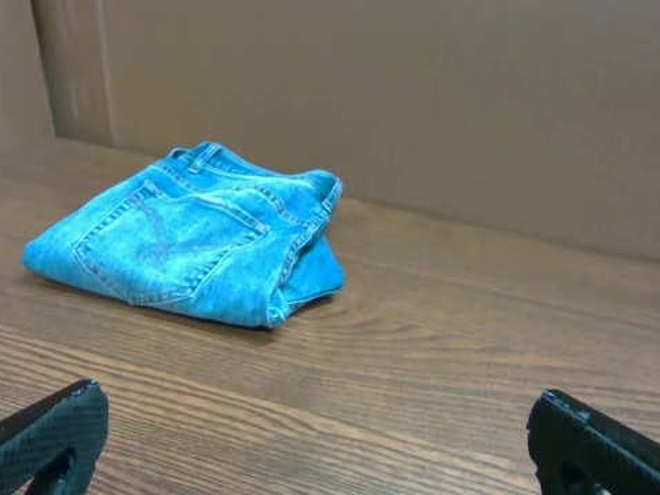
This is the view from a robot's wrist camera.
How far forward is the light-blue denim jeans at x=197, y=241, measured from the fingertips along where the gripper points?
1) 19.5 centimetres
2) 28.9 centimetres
2
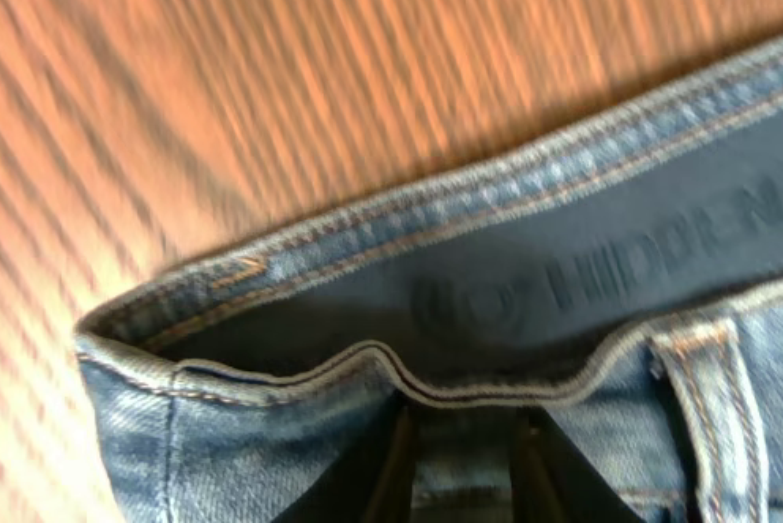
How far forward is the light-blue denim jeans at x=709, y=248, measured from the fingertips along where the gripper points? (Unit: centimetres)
1.7 centimetres
